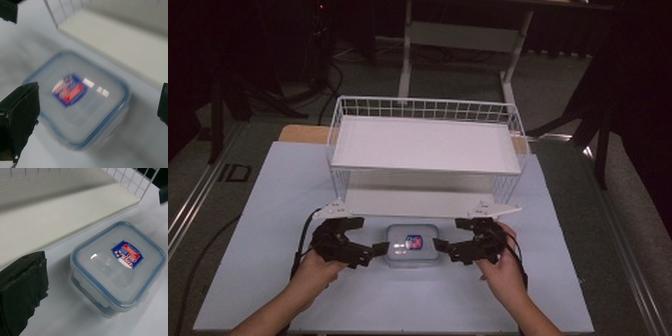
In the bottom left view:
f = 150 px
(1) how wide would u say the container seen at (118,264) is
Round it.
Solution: The breadth of the container seen at (118,264) is about 4 inches.
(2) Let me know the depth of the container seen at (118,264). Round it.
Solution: From where the picture was taken, the container seen at (118,264) is about 7 inches away.
